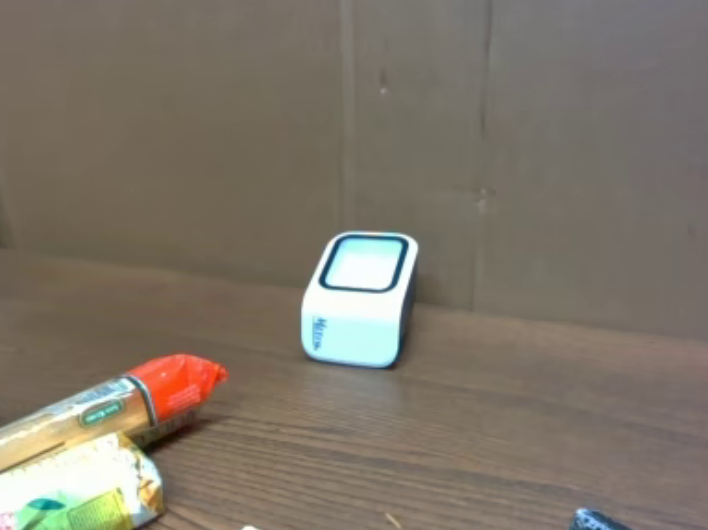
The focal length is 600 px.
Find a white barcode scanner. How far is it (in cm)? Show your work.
Location: (357, 303)
Edges: (307, 291), (410, 303)
Apparent size = √((410 - 307)² + (303 - 291)²) = 104 px
Real size ≈ 9.2 cm
Distance = focal length · real size / apparent size = 600 · 9.2 / 104 = 53.1 cm
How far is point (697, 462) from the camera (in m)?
0.387
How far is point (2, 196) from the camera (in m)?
1.022
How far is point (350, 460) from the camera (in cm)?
41.7
